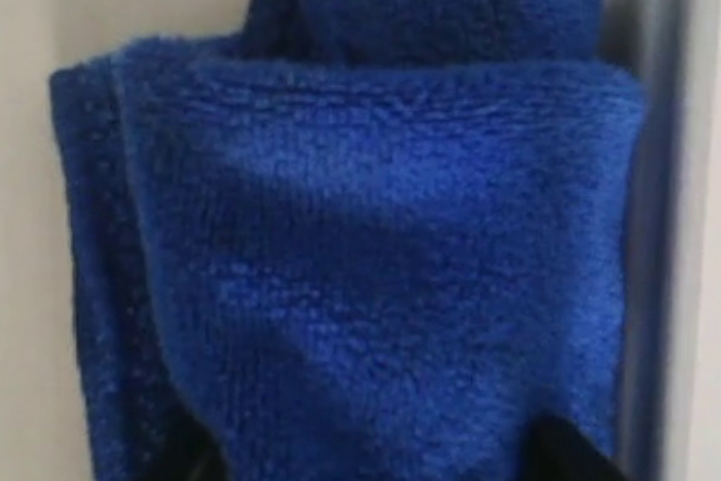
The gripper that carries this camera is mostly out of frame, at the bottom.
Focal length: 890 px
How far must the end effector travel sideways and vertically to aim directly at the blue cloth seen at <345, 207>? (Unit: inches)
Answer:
Left by 0.2 inches and up by 1.6 inches
